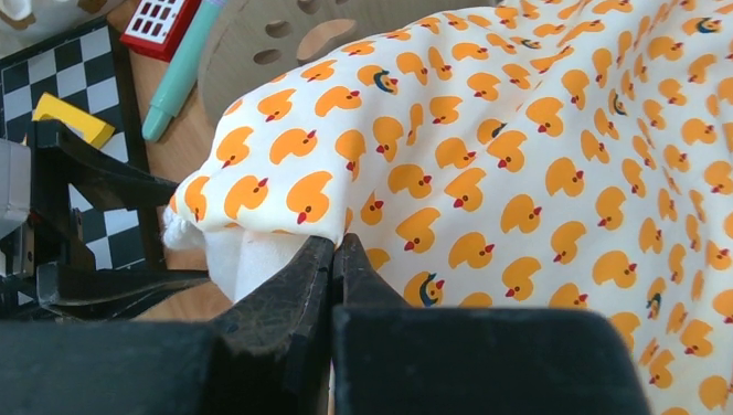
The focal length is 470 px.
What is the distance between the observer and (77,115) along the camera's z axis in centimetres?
48.8

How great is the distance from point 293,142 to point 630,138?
0.498ft

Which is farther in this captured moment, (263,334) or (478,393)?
(263,334)

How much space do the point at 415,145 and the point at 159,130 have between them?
0.419m

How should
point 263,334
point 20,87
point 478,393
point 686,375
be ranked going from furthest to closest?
point 20,87, point 686,375, point 263,334, point 478,393

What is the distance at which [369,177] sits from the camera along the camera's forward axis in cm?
15.7

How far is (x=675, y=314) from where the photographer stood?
8.41 inches

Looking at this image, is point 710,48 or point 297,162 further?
point 710,48

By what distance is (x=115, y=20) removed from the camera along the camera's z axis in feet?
1.881

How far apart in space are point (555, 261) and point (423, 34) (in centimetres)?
10.6

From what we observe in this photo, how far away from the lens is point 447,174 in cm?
17.7

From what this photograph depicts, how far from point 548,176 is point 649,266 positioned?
6.4 cm

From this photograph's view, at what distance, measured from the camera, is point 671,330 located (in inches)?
8.42

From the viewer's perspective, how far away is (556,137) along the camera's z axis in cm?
18.6

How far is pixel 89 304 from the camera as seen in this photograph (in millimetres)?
265

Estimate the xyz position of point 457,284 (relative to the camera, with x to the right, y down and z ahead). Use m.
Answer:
(0.033, 0.028, 0.176)

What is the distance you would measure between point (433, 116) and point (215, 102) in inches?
7.35

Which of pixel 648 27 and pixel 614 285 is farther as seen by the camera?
pixel 648 27

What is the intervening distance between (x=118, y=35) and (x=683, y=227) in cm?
59.1

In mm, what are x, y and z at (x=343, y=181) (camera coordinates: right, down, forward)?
(-7, -8, 142)

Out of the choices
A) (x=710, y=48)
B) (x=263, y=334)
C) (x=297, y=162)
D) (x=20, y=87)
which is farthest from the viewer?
(x=20, y=87)

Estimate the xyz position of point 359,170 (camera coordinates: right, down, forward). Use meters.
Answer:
(-0.002, -0.012, 0.150)

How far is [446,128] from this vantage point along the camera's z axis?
0.591ft
